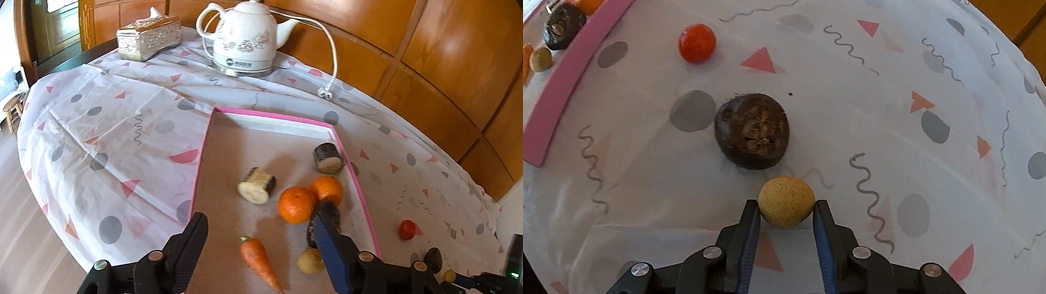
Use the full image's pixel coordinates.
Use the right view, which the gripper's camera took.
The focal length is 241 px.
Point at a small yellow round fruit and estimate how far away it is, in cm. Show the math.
Pixel: (786, 196)
Endpoints: (760, 191), (811, 212)
Span in pixels = sqrt((811 - 760)^2 + (212 - 191)^2) = 55 px
Real span ≈ 2.6 cm
Distance = focal length * real span / span in pixels = 241 * 2.6 / 55 = 11.4 cm
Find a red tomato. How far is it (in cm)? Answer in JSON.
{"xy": [697, 43], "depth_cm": 14.8}
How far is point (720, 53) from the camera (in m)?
0.169
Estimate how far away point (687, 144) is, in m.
0.137
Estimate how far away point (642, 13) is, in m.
0.176
